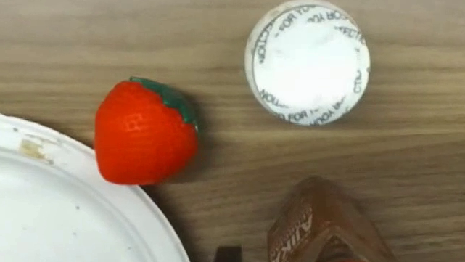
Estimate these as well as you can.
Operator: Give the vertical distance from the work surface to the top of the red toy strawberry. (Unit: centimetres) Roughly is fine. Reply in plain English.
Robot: Its top is 4 cm up.
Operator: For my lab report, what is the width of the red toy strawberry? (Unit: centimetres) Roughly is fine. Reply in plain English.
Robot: That'd be about 4 cm.
